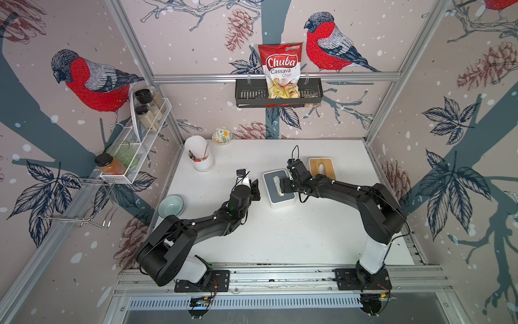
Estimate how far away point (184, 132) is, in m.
1.22
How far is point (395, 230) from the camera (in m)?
0.49
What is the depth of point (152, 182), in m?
0.97
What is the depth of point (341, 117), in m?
1.18
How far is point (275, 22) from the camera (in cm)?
80.7
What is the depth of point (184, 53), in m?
0.90
